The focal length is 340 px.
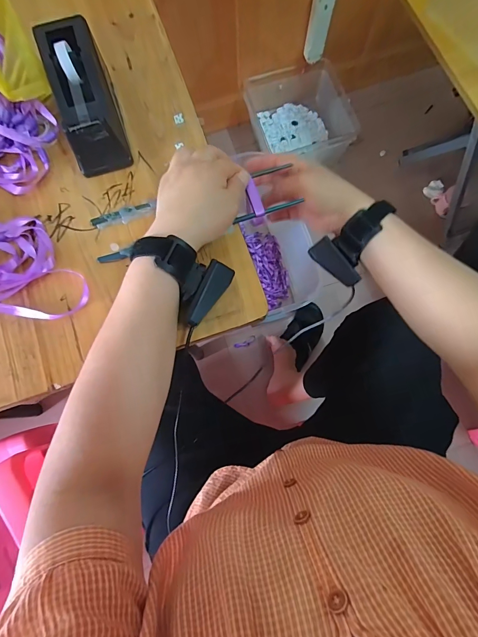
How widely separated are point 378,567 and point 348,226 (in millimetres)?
339

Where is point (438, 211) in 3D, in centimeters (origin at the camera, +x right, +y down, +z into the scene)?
(69.3, -37.2, 117.7)

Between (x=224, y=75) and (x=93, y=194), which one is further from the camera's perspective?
(x=224, y=75)

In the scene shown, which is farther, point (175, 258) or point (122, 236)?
point (122, 236)

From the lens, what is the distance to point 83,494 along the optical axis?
258 millimetres

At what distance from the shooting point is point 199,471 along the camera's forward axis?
0.49 meters

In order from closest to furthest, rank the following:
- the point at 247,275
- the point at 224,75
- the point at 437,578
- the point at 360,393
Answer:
the point at 437,578 → the point at 247,275 → the point at 360,393 → the point at 224,75

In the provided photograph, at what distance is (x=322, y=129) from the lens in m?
1.22

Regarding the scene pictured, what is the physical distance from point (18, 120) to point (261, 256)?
30.97 inches

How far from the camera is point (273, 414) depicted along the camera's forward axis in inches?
37.78

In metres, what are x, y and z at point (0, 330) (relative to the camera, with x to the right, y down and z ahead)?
(-0.253, 0.012, 0.364)

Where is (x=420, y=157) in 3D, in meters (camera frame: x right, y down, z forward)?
(0.622, -0.553, 1.162)

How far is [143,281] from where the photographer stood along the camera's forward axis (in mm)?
298

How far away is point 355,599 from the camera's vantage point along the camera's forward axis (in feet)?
0.65

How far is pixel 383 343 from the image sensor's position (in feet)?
2.07

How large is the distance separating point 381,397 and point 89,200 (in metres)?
0.58

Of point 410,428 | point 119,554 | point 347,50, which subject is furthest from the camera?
point 347,50

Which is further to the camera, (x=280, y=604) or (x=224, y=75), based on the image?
(x=224, y=75)

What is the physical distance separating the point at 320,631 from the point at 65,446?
0.21 m

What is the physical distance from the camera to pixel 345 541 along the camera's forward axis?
0.759 ft

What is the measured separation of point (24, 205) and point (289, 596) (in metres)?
0.45

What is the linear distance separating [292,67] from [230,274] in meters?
1.12

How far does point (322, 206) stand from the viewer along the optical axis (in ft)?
1.36
